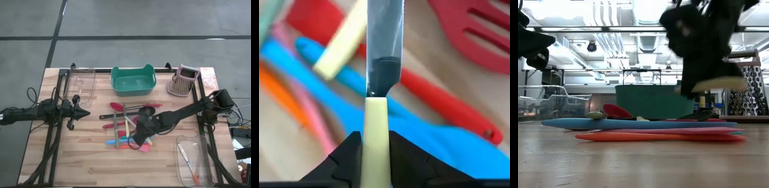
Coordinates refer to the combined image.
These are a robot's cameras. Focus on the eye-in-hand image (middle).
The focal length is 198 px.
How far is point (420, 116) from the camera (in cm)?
15.7
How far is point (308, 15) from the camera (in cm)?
17.8
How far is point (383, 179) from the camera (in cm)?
8.7
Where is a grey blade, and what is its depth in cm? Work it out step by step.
Pixel: (382, 30)
Edges: (366, 47), (401, 49)
Span in pixels = √((401 - 366)² + (49 - 47)²) = 35 px
Actual span ≈ 1.7 cm
Depth = focal length × actual span / span in pixels = 198 × 1.7 / 35 = 9.6 cm
